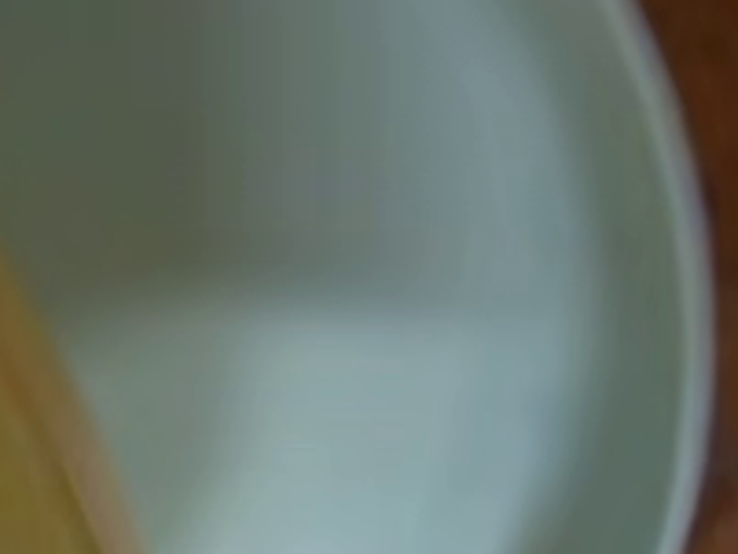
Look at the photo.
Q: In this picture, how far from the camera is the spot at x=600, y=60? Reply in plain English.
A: Measured from the camera, the spot at x=600, y=60 is 6.1 inches away.
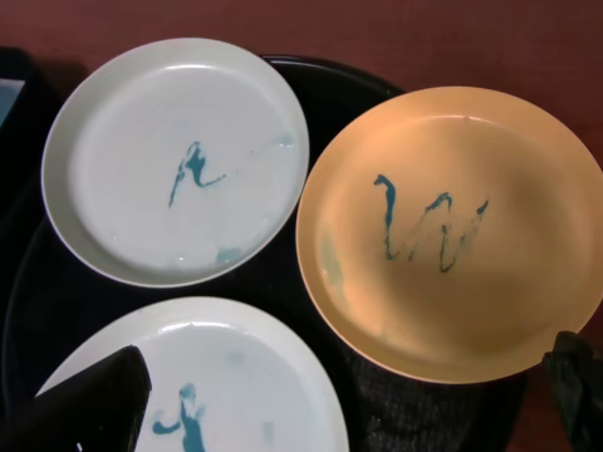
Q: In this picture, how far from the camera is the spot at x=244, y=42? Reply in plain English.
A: Measured from the camera, the spot at x=244, y=42 is 14.4 inches away.
